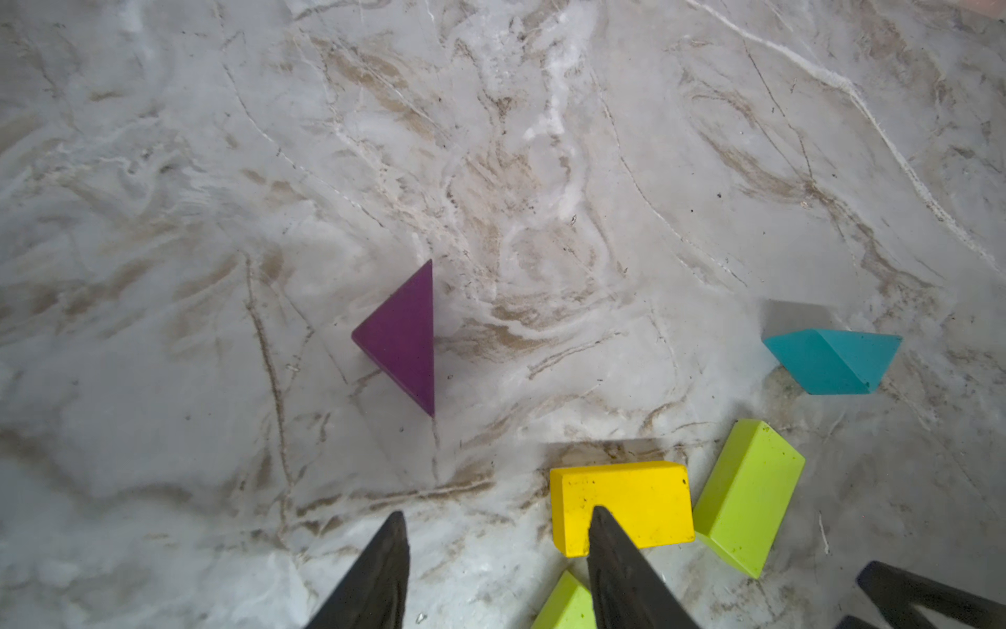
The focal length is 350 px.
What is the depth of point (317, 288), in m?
0.15
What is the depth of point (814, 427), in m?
0.20
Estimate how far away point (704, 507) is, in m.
0.17
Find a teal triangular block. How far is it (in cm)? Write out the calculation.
Location: (836, 363)
Edge pixels: (832, 330), (832, 394)
Apparent size = 394 - 330 = 64 px
Real size: about 3.4 cm
Distance = focal length * real size / apparent size = 350 * 3.4 / 64 = 18.6 cm
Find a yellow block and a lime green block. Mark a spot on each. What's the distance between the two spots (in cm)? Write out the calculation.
Yellow block: at (644, 494), depth: about 15.2 cm
Lime green block: at (745, 496), depth: about 16.2 cm
Offset in the image plane: about 5.1 cm
Depth offset = 16.2 - 15.2 = 1.0 cm
Straight-line distance = sqrt(offset in the image plane^2 + depth offset^2) = sqrt(5.1^2 + 1.0^2) = 5.2 cm
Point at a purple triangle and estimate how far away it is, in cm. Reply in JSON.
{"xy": [393, 337], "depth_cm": 12.9}
